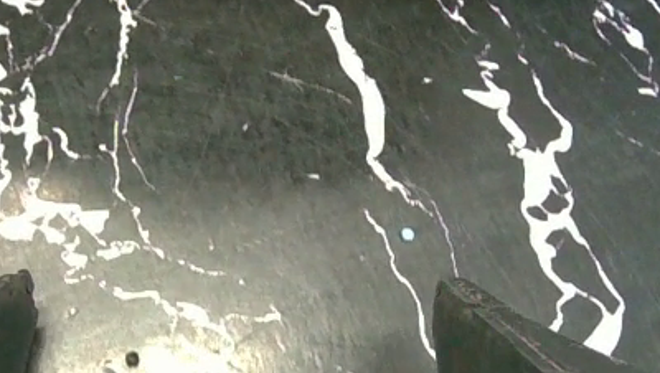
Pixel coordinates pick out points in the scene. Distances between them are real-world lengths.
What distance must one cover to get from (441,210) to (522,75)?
5.3cm

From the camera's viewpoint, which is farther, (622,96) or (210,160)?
(622,96)

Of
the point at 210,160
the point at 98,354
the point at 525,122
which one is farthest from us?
the point at 525,122

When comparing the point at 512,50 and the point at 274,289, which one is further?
the point at 512,50

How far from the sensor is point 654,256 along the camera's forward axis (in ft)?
0.665

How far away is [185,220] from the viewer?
0.173 metres

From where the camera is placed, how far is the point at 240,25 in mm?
200

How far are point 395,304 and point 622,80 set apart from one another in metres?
0.106

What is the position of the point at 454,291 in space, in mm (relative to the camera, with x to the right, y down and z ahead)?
(23, 20, 137)

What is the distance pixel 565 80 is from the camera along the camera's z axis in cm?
22.0

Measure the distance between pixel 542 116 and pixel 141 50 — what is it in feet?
0.377

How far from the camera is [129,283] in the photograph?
164 mm

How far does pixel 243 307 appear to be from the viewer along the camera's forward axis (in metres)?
0.168

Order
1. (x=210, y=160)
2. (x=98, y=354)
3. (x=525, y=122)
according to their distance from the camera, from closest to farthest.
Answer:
(x=98, y=354)
(x=210, y=160)
(x=525, y=122)

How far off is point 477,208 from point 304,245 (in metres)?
0.049

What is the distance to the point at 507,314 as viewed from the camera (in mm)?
122

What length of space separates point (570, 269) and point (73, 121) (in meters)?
0.135

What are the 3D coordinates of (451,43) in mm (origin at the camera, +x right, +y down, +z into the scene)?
(35, -42, 215)

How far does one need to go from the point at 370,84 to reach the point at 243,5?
1.67 inches

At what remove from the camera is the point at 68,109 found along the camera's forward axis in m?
0.177

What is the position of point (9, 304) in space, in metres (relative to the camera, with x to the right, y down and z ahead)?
(-0.062, 0.023, 0.131)

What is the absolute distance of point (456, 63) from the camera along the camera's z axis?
0.213 meters

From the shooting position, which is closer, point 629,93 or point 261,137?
point 261,137
